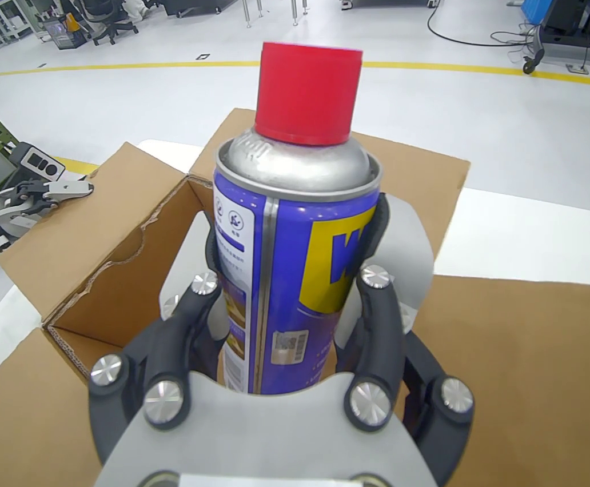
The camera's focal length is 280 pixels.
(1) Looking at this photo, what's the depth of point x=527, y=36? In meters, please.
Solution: Looks like 1.863m.
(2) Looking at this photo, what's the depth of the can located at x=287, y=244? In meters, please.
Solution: Looks like 0.089m.
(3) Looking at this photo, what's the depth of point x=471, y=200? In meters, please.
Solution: Looks like 0.479m.
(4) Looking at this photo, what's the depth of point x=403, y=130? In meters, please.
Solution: Looks like 1.513m.
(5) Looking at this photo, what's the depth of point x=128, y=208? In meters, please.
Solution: Looks like 0.319m.
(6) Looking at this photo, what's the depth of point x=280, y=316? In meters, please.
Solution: Looks like 0.105m.
